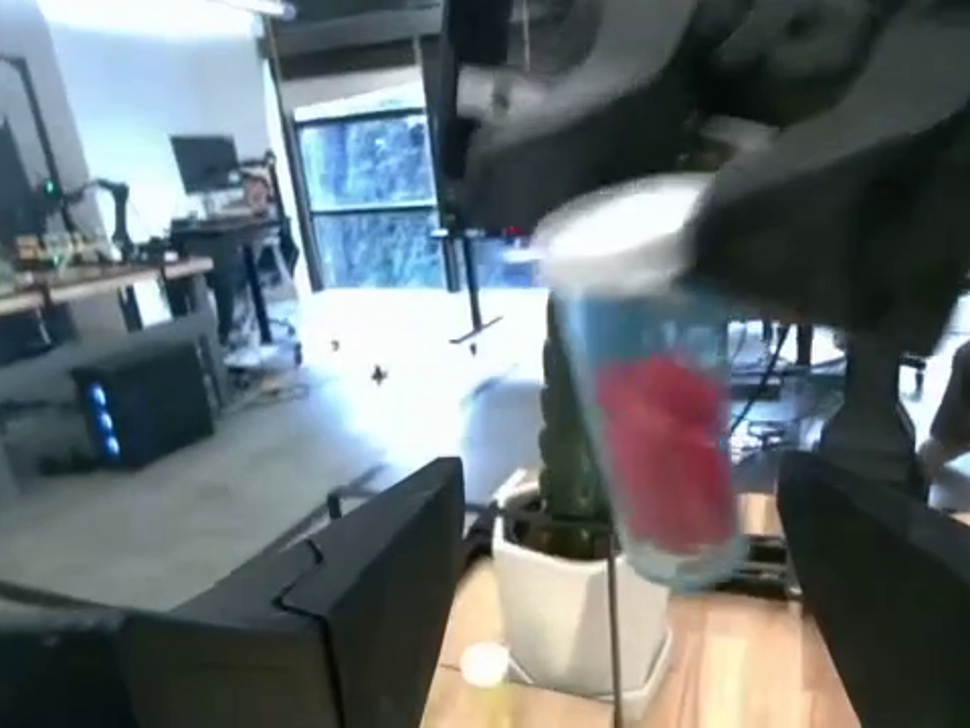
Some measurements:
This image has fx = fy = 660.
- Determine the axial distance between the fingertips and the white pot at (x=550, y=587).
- 25.7 cm.
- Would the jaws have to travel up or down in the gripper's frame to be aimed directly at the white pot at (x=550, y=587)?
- Down.
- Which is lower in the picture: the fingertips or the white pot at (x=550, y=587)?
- The white pot at (x=550, y=587).
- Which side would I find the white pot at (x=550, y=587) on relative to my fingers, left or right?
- Left.
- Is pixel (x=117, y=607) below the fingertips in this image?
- Yes.
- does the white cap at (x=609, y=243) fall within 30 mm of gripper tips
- No.
